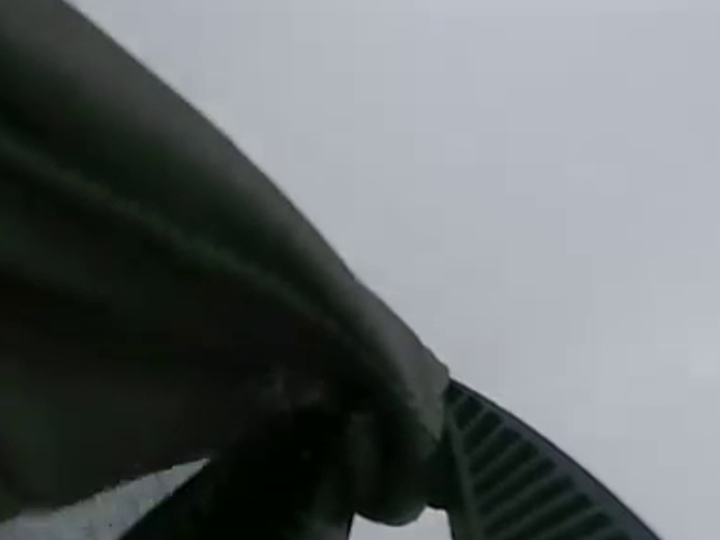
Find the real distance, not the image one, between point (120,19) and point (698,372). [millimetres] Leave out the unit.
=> 341
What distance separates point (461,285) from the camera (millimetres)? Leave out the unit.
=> 437
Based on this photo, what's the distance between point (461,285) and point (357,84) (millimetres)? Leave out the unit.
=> 114
